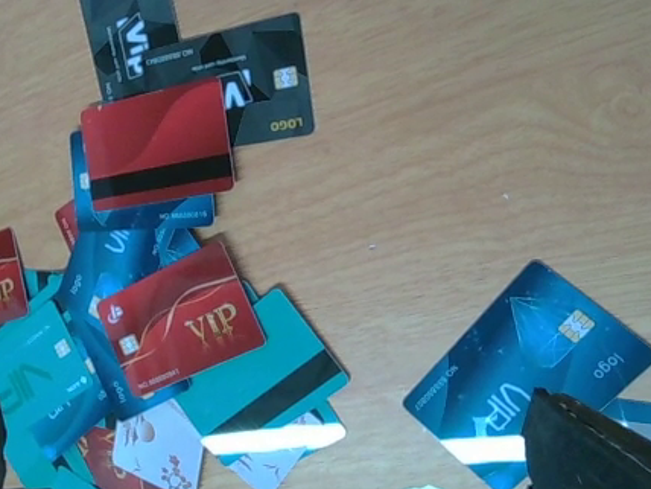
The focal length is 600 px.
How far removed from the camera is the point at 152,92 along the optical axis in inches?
11.16

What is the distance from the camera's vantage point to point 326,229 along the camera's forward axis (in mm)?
267

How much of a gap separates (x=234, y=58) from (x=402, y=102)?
80 millimetres

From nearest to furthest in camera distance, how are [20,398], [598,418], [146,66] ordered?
1. [598,418]
2. [146,66]
3. [20,398]

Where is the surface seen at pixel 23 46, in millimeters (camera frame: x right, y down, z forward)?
(-169, -111, 313)

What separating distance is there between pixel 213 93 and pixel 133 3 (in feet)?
0.218

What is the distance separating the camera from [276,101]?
265mm

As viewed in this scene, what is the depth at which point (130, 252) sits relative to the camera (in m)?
0.299

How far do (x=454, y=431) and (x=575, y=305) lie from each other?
0.239ft

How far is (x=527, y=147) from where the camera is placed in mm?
233

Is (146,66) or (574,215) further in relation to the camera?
(146,66)

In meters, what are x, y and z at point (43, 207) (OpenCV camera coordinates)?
(-0.161, -0.021, 0.325)

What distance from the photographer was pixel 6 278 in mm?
340

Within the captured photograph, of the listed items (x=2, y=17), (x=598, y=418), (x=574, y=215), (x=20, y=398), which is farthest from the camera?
(x=20, y=398)

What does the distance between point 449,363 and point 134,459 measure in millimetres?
181

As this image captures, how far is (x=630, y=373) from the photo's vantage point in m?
0.234

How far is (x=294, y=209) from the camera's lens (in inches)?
10.67

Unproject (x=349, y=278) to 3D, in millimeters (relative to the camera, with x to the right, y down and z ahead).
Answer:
(10, 14, 267)

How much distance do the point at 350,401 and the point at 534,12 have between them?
6.96 inches

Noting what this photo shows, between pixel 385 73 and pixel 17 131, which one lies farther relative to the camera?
pixel 17 131

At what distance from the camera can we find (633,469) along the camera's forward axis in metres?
0.074

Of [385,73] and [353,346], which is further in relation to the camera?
[353,346]

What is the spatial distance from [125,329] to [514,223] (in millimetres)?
195
